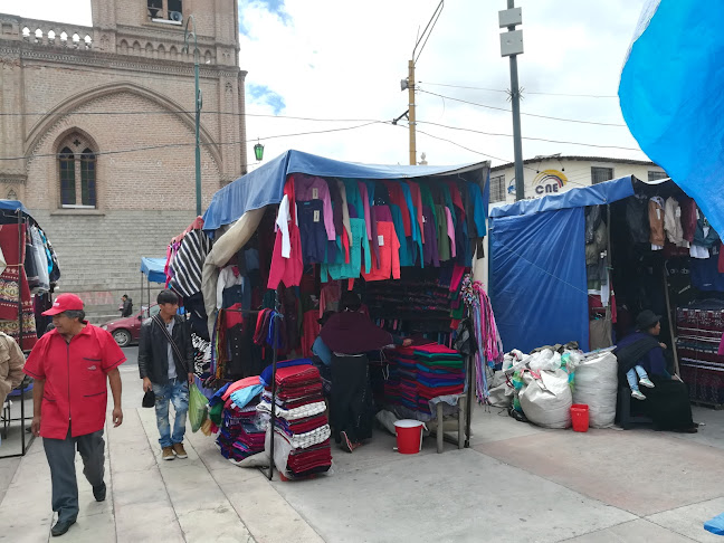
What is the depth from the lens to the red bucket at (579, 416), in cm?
638.3
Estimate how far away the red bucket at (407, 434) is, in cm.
570.7
